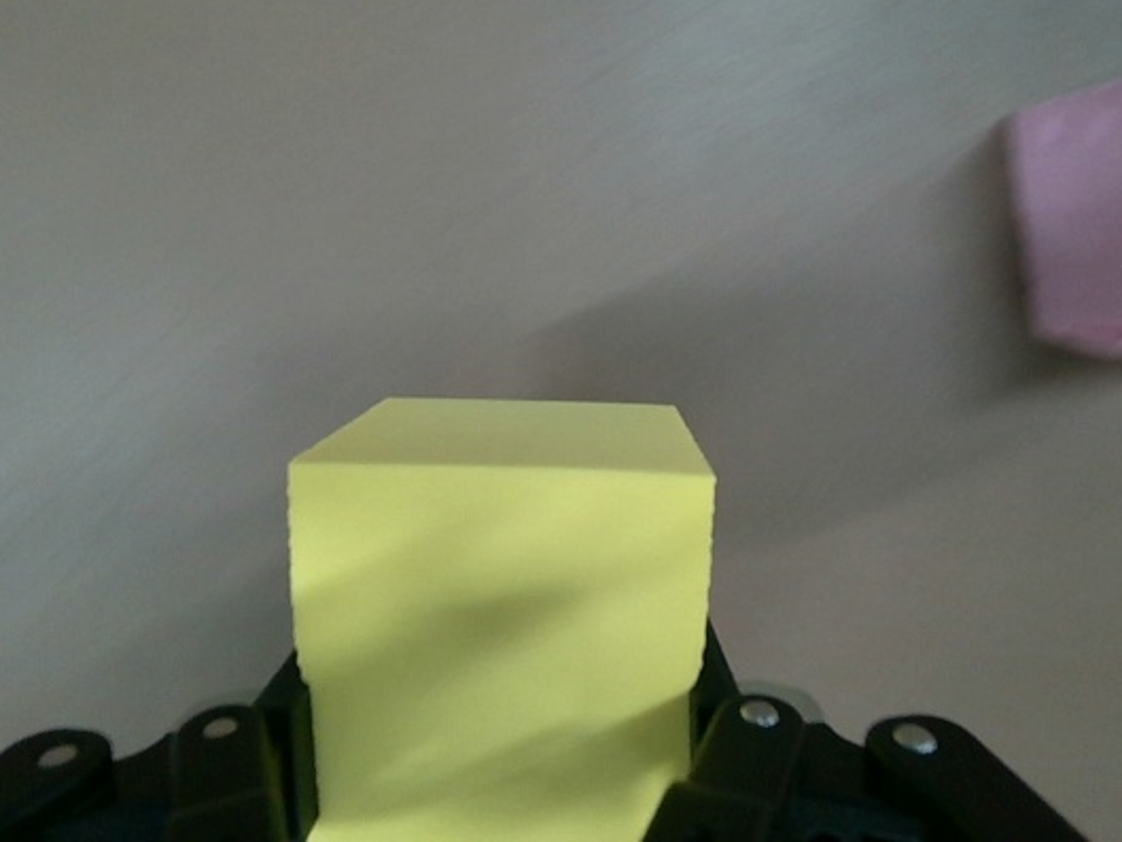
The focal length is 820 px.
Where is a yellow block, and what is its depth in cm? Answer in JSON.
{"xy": [503, 554], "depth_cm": 11.7}
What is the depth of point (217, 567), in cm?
23.0
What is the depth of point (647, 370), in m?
0.221
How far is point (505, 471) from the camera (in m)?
0.115
